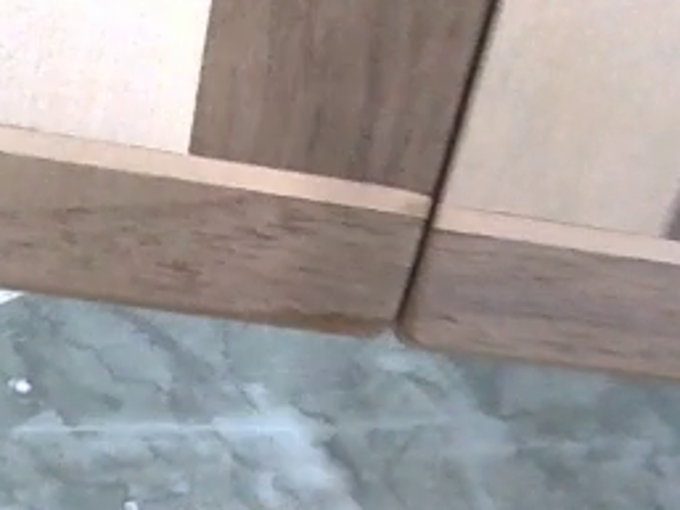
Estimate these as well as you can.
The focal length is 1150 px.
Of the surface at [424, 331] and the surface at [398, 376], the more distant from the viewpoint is the surface at [398, 376].
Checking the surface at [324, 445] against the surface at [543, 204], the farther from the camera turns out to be the surface at [324, 445].
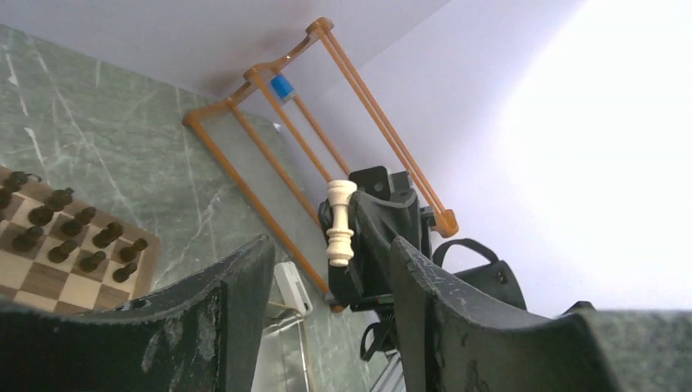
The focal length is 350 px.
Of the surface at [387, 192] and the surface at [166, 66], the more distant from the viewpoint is the surface at [166, 66].
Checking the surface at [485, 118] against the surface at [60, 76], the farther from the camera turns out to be the surface at [485, 118].
